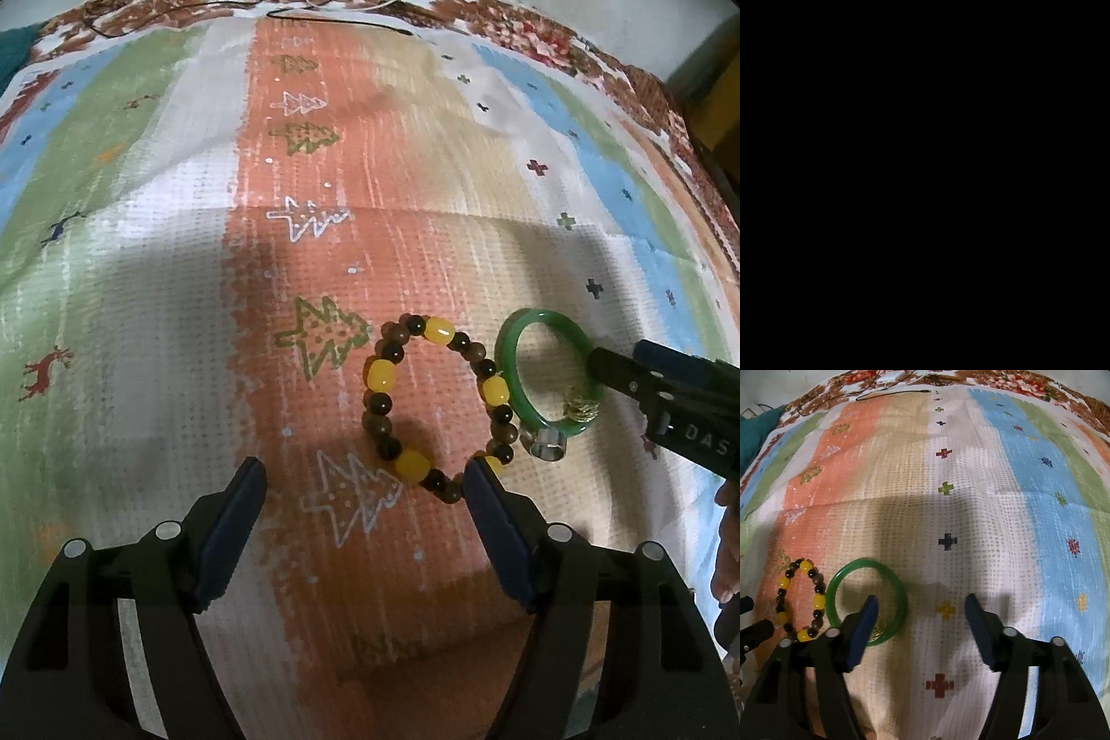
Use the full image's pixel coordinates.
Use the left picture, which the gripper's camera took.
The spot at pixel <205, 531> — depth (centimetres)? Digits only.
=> 7.3
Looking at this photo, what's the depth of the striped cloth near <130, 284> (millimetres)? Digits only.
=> 136
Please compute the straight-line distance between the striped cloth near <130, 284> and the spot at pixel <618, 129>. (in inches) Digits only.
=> 28.7
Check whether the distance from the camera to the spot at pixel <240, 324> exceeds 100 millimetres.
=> Yes
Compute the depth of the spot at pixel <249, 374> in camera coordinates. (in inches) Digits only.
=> 5.5
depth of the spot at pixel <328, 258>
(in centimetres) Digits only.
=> 16.4
